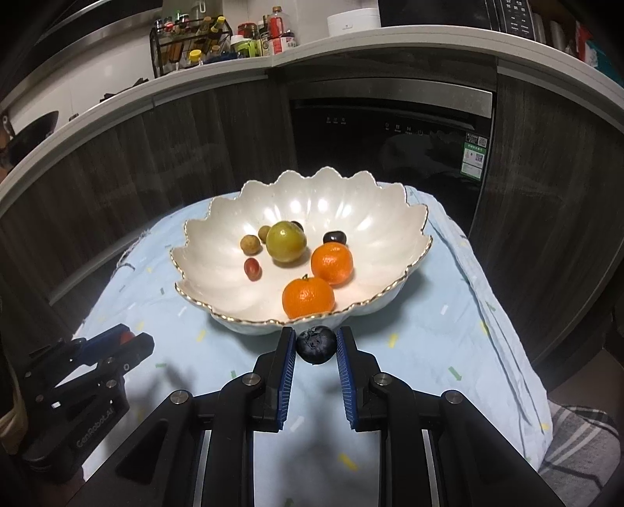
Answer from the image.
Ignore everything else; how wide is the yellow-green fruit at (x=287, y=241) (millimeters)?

The physical width of the yellow-green fruit at (x=287, y=241) comes out to 46 mm.

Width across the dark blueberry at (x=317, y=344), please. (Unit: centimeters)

From the image, the width of the dark blueberry at (x=317, y=344) is estimated at 2.1 cm.

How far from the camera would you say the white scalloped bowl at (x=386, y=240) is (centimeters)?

From where the picture was taken, the white scalloped bowl at (x=386, y=240) is about 27.9 cm away.

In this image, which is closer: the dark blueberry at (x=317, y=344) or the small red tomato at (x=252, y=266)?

Looking at the dark blueberry at (x=317, y=344) and the small red tomato at (x=252, y=266), the camera sits closer to the dark blueberry.

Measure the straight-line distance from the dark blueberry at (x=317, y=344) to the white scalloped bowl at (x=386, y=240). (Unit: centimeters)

The estimated distance from the white scalloped bowl at (x=386, y=240) to the dark blueberry at (x=317, y=344) is 19.9 cm.

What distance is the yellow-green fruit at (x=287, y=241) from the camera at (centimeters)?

The range from the camera to the yellow-green fruit at (x=287, y=241) is 26.3 cm.

